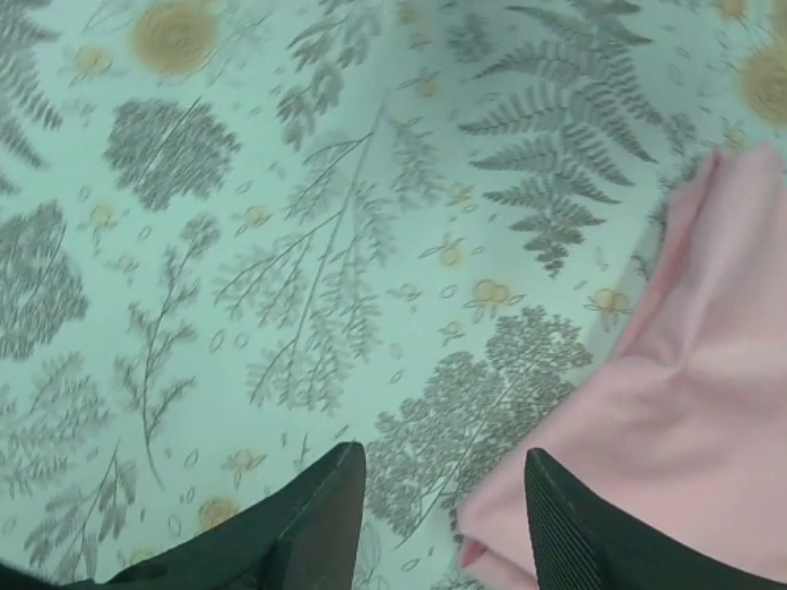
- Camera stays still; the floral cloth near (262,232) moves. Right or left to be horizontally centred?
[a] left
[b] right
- [b]
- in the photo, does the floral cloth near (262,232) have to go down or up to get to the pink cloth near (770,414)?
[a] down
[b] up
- [a]
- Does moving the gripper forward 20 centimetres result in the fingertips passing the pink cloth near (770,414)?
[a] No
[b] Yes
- [b]
